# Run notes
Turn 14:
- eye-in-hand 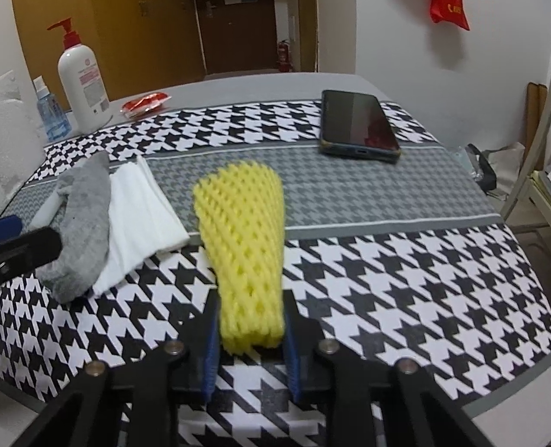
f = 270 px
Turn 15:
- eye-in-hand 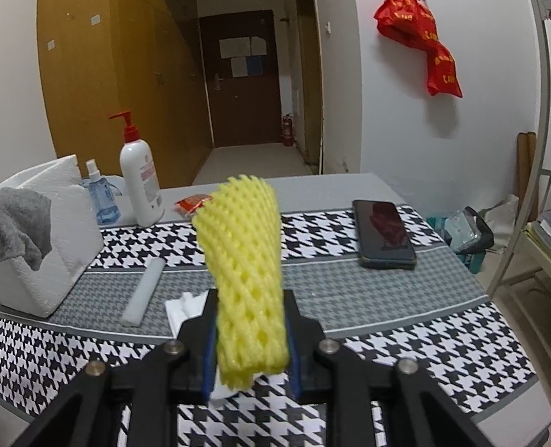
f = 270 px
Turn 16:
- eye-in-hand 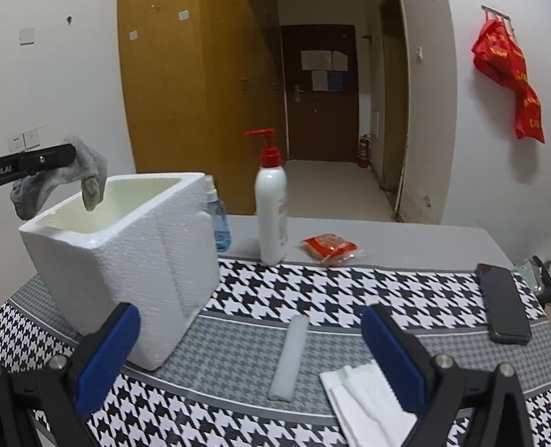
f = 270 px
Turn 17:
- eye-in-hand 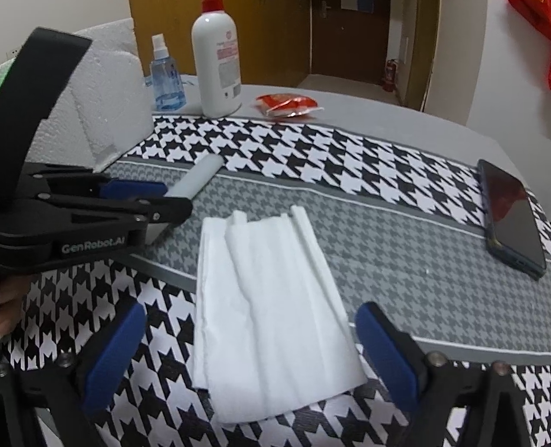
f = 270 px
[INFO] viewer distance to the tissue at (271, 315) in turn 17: 5.0 in.
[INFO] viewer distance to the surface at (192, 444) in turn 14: 3.2 in.
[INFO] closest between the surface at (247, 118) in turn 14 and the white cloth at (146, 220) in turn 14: The white cloth at (146, 220) in turn 14.
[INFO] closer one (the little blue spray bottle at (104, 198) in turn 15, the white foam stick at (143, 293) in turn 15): The white foam stick.
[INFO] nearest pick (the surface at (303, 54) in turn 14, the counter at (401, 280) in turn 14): The counter at (401, 280) in turn 14.
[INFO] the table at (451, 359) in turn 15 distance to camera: 7.3 in.
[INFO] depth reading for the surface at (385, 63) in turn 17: 114.4 in.
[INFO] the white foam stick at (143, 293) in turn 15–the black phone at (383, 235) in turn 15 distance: 12.5 in.
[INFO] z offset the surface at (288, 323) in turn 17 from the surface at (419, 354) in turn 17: 2.2 in.
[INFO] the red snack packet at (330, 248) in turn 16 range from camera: 15.8 in.
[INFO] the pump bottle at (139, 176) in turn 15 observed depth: 14.9 in.
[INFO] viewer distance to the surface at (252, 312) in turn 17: 5.1 in.
